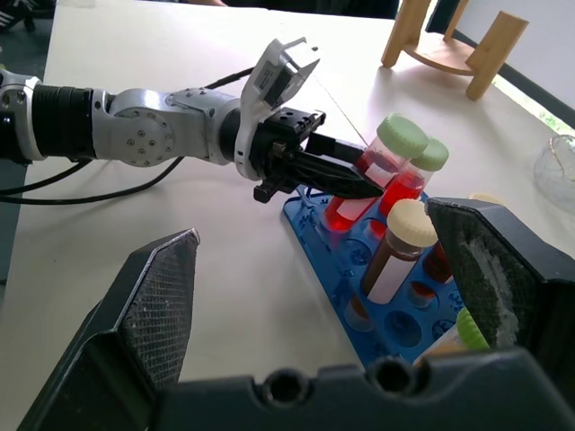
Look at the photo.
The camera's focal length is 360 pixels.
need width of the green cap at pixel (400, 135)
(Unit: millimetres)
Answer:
36 mm.
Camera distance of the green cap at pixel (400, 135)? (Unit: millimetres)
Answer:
244 mm.
